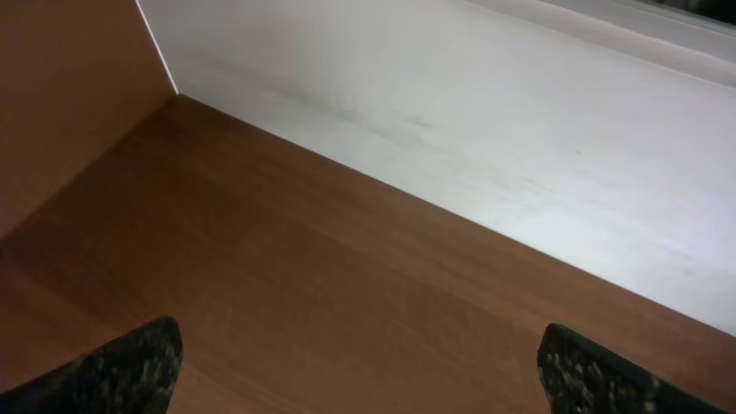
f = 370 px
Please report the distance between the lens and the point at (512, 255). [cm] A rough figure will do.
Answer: 65 cm.
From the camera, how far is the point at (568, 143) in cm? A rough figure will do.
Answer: 48 cm.
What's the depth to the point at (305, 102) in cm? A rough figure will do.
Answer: 64 cm.
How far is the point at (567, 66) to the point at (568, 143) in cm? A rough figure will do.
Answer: 11 cm.
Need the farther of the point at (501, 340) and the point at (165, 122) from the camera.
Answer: The point at (165, 122).
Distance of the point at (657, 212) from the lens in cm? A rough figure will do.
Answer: 49 cm.
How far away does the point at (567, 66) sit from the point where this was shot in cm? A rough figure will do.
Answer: 41 cm.
